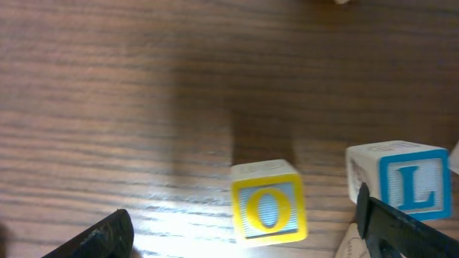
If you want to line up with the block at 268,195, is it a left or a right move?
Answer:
right
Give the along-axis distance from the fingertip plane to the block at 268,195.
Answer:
1.0 centimetres
